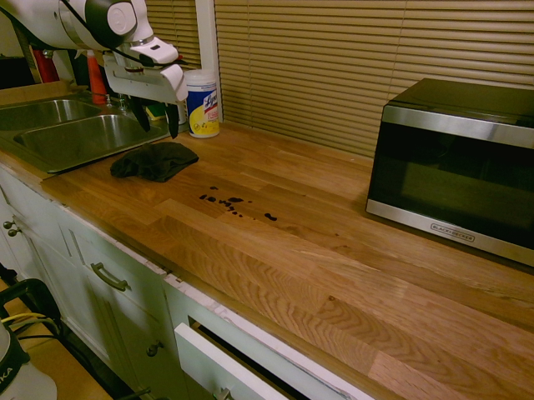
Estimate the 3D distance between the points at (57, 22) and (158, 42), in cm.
17.4
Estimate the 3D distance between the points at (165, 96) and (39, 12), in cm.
23.3
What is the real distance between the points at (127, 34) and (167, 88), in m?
0.123
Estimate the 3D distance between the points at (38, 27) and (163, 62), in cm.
19.7
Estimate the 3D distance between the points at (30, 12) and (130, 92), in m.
0.225
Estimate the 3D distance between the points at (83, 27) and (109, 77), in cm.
22.2
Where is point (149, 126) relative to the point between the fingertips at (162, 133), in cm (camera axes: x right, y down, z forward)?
-3.4, -2.1, 1.2
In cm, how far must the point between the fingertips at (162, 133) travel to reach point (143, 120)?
5.1
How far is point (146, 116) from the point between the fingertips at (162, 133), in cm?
5.4
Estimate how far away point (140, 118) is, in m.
0.776
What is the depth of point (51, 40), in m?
0.551
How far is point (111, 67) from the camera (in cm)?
70.3
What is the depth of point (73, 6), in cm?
50.1
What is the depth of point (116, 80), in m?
0.722
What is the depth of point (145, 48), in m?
0.624
